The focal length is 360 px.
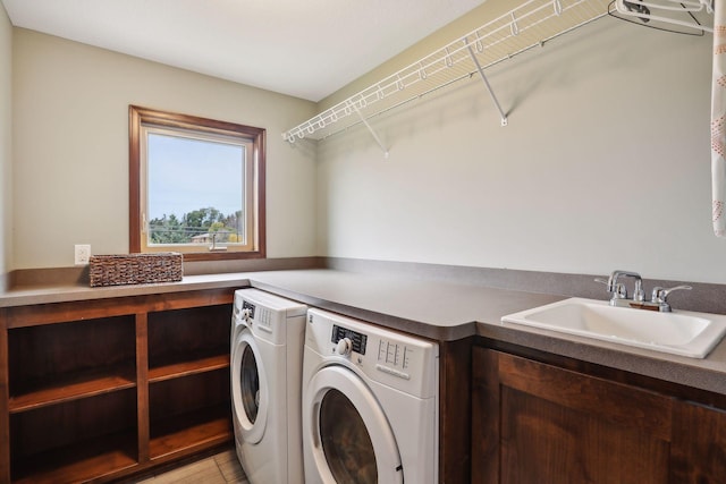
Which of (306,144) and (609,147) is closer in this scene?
(609,147)

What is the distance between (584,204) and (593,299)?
0.36m

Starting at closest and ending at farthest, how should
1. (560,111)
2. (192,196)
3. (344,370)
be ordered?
(344,370) < (560,111) < (192,196)

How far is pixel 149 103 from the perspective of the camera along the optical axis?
7.21 feet

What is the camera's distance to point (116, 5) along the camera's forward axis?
1.67 m

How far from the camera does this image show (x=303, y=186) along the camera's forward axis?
286cm

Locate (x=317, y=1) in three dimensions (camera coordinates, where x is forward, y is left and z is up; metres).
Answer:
(1.66, 0.21, 1.11)

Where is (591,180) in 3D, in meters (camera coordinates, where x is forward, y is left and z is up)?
(1.35, -0.86, 0.23)

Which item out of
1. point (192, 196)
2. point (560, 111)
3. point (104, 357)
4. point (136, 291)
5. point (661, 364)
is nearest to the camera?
point (661, 364)

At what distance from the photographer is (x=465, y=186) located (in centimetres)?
180

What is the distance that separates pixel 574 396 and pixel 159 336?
7.36ft

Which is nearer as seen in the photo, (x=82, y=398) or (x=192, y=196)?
(x=82, y=398)

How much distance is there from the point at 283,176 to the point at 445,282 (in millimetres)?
1538

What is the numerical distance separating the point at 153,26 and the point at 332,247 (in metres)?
1.69

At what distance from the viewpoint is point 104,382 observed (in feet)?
5.94

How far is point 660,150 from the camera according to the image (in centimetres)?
118

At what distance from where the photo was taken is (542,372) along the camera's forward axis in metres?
0.89

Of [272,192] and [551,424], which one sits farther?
[272,192]

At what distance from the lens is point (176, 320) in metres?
2.27

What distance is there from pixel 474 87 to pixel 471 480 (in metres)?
1.60

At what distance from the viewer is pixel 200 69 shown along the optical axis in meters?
2.32

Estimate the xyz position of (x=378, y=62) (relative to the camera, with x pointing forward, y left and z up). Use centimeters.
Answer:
(226, -10, 112)

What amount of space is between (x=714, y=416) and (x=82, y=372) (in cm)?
255
